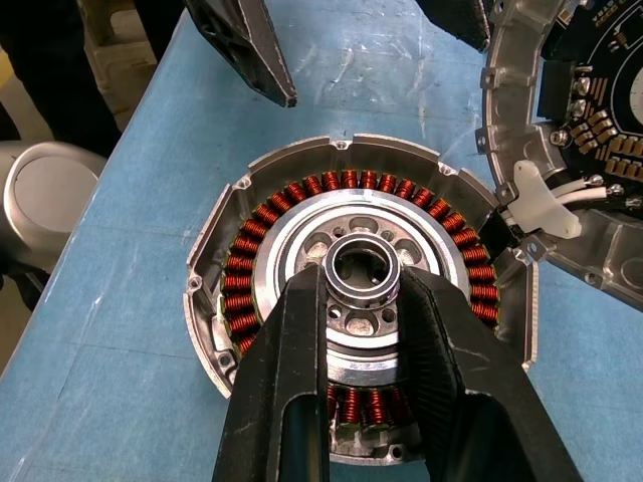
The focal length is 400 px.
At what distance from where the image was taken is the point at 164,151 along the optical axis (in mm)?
170

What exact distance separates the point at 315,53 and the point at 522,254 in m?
0.15

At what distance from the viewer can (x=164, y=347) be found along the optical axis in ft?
0.42

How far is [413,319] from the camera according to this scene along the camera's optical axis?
3.35 inches

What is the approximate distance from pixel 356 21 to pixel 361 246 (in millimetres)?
169

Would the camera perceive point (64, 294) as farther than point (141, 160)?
No

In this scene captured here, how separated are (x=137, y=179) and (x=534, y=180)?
0.14 meters

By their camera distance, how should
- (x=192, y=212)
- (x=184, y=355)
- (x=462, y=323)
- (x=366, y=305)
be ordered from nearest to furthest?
(x=462, y=323) → (x=366, y=305) → (x=184, y=355) → (x=192, y=212)

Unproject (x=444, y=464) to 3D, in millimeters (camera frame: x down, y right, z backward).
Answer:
(36, 21, -65)

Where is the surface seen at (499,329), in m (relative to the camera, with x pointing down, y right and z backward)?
(0.023, 0.049, -0.107)

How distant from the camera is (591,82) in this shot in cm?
9.0

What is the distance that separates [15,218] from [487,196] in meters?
0.28

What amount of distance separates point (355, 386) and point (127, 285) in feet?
0.30

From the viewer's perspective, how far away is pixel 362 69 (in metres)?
0.20

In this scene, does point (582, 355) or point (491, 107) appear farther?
point (582, 355)

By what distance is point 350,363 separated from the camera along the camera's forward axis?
0.293 ft

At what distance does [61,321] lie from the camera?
134mm

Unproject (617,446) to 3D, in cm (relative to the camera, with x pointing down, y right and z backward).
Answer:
(6.0, 9.0, -12.0)

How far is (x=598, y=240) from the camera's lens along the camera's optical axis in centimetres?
9.1

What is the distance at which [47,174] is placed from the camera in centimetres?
27.5

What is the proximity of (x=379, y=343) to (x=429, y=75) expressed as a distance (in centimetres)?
15.7

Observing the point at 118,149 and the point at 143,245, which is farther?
the point at 118,149

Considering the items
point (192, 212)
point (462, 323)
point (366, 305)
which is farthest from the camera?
point (192, 212)
